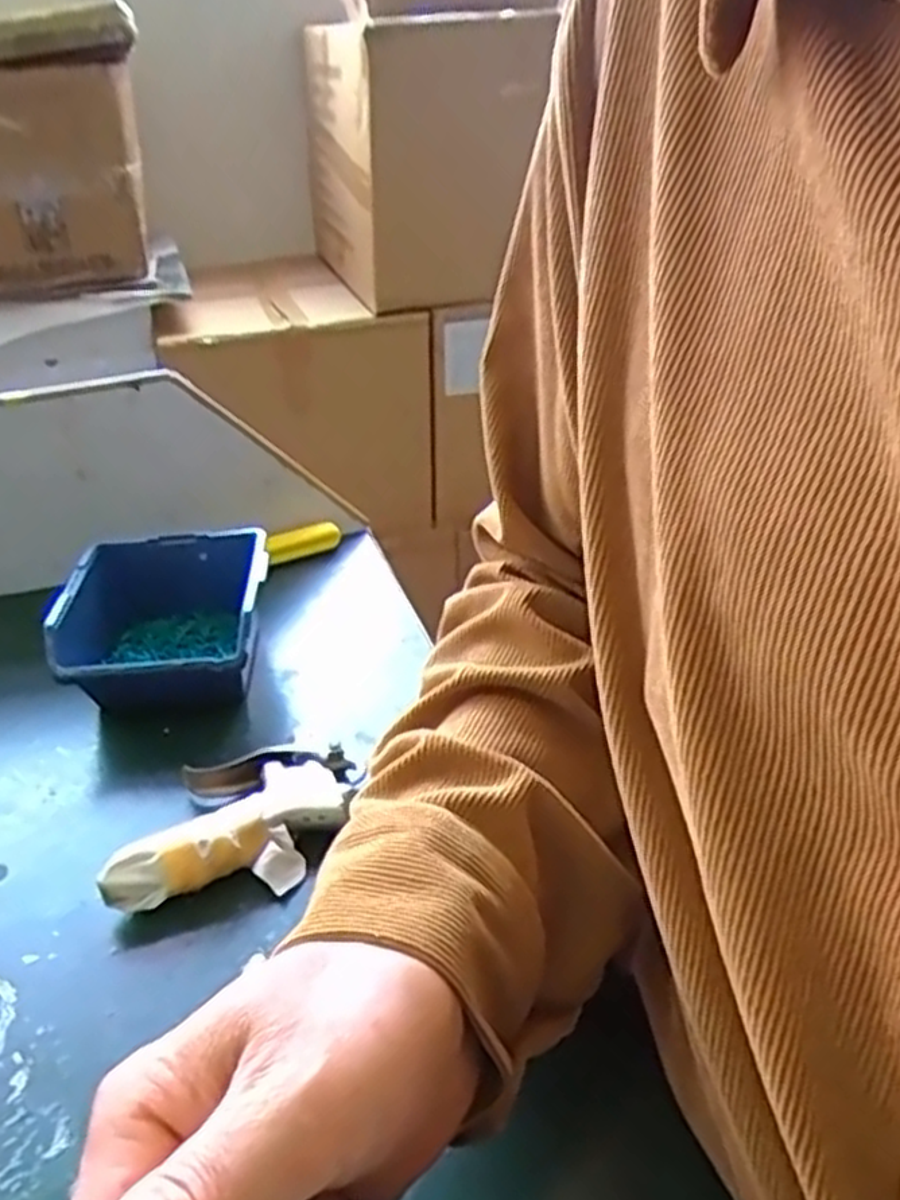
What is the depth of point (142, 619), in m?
0.529
